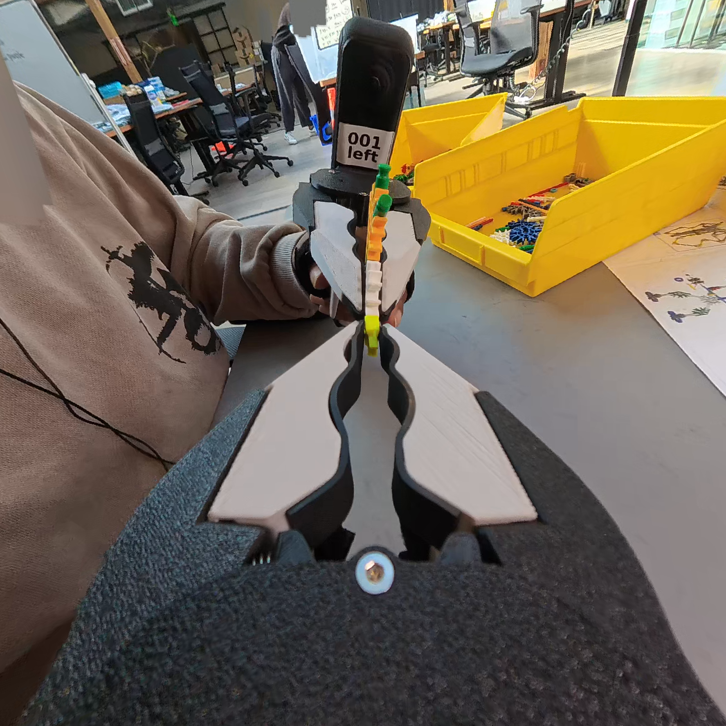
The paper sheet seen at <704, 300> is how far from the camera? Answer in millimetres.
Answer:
Somewhere near 279 millimetres.
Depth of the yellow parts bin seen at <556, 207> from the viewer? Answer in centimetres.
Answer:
Looks like 25.9 centimetres.
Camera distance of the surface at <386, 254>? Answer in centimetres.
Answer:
17.7 centimetres or so.
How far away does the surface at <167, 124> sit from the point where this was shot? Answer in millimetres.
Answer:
Looks like 4012 millimetres.
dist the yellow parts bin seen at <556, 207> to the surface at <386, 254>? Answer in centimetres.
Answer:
I get 17.8 centimetres.
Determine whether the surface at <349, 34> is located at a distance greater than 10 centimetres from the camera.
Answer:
Yes
